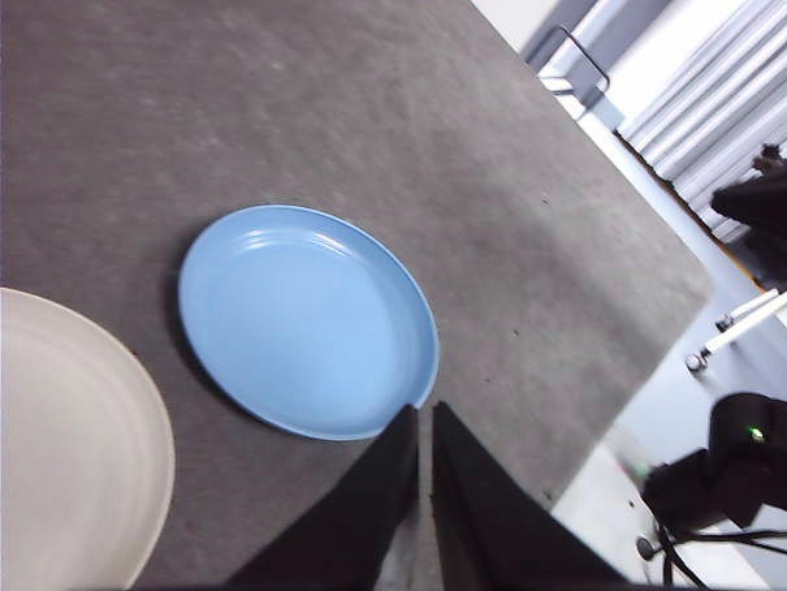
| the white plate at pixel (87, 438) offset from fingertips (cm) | left: 18, down: 12, forward: 16 |
